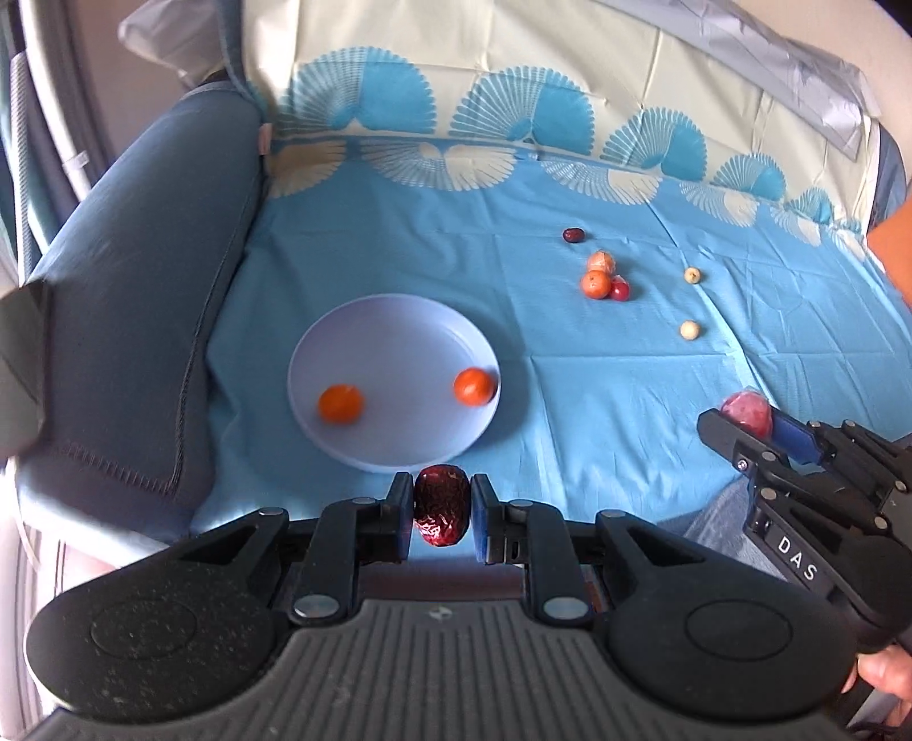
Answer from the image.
Which side edge of the image, left or right, would the red fruit at pixel (620, 291) reach if pushed sideways along the longest route out?
Left
Would the red fruit at pixel (620, 291) mostly fit inside a crop of the image's left half?
No
Sweeping a ruler's edge top-to-bottom across the picture, which object does it meet first, the red fruit at pixel (620, 291) or the wrinkled dark red date?
The red fruit
